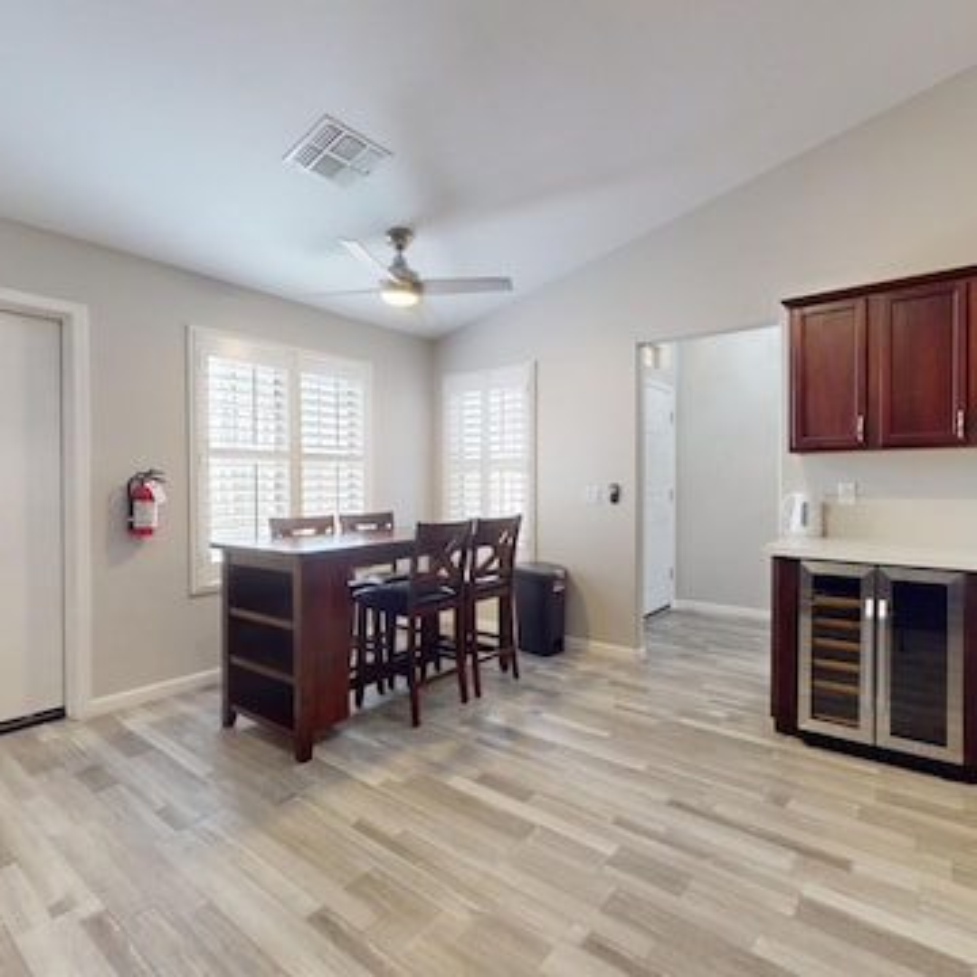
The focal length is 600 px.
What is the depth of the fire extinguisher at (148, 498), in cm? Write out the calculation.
Endpoints: (147, 469), (146, 537)
Real size ≈ 37.4 cm
Apparent size = √((147 - 146)² + (537 - 469)²) = 68 px
Depth = focal length × real size / apparent size = 600 × 37.4 / 68 = 330.0 cm
